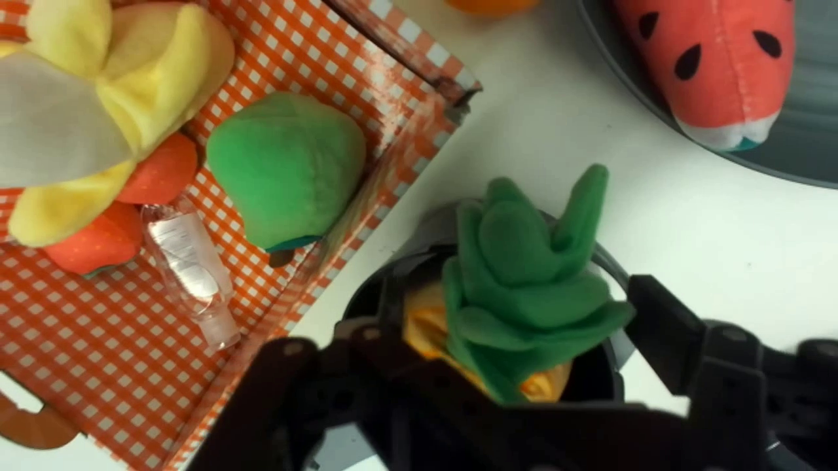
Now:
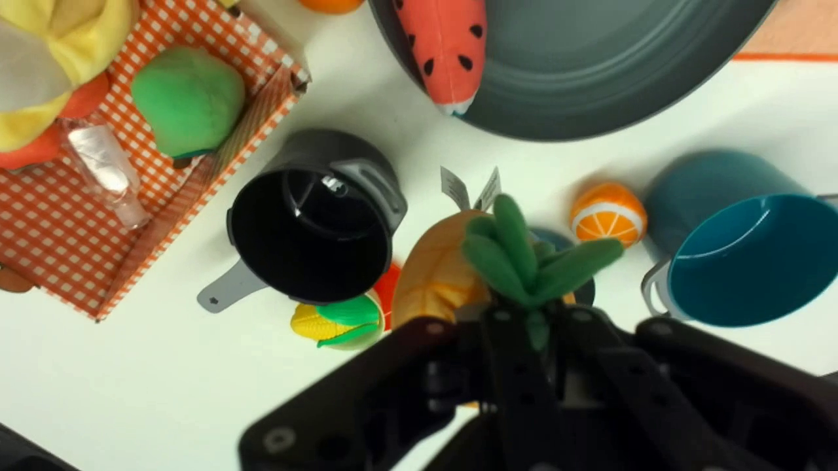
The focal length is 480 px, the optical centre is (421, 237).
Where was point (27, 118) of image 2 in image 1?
[73, 198]
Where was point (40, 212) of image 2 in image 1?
[109, 329]
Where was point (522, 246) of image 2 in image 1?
moved
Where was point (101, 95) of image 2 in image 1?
[187, 174]
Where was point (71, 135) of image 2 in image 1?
[152, 227]
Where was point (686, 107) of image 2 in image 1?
out of view
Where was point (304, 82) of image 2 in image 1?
[466, 97]
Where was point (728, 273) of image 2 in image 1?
out of view
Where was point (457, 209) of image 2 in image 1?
hidden
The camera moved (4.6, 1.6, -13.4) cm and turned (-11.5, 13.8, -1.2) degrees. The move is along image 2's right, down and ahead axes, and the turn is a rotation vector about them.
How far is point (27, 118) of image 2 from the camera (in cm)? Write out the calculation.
Same point in image 1: (73, 198)
Lens distortion: small
Without the rotation = (73, 198) rotated by (11.5, -13.8, 1.2) degrees = (-168, 62)
Shift in x = -168 - 27 = -195 px
Pixels from centre = -168 - 421 = -589 px
Depth = (focal length × move right - pixels from centre × move ahead) / shift = (480 × 4.6 - (-589) × (-13.4)) / (-195) = (2208 - 7892.6) / (-195) = -5684.6 / (-195) = 29.2 cm
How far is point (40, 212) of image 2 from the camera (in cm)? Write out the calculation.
Same point in image 1: (109, 329)
Lens distortion: small
Without the rotation = (109, 329) rotated by (11.5, -13.8, 1.2) degrees = (-83, 231)
Shift in x = -83 - 40 = -123 px
Pixels from centre = -83 - 421 = -504 px
Depth = (focal length × move right - pixels from centre × move ahead) / shift = (480 × 4.6 - (-504) × (-13.4)) / (-123) = (2208 - 6753.6) / (-123) = -4545.6 / (-123) = 37.0 cm
